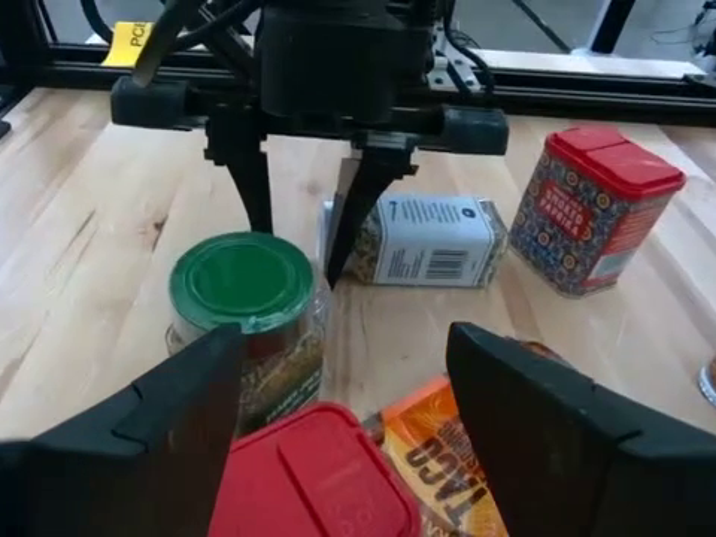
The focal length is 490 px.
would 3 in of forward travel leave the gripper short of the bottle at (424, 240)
Yes
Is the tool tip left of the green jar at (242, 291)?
No
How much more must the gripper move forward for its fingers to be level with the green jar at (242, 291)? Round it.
Roughly 4 cm ahead of the tips.
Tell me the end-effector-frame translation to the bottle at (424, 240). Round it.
You'd move 6 cm right, 3 cm down and 17 cm forward.
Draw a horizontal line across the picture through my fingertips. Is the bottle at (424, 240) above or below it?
The bottle at (424, 240) appears above the fingertips in the picture.
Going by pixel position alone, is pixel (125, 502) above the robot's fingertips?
No.
